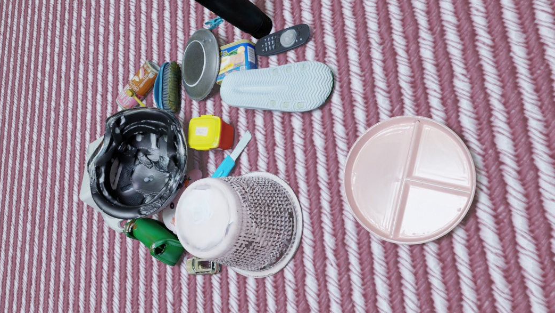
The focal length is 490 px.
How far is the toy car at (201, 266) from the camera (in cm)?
110.4
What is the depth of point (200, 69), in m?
1.193
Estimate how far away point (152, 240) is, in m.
1.114
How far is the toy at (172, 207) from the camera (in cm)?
115.6
